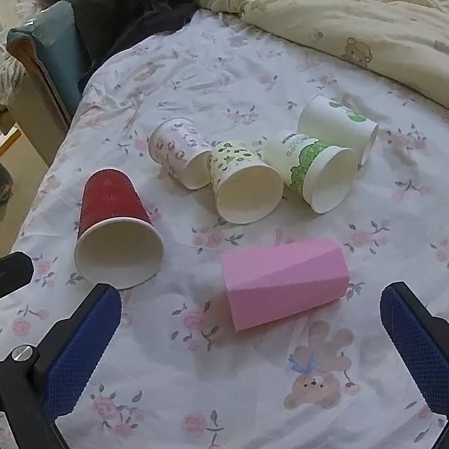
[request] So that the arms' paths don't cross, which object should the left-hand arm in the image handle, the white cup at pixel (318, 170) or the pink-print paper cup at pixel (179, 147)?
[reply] the pink-print paper cup
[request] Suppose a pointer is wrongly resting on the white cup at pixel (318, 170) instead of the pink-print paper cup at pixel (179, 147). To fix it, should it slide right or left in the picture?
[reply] left
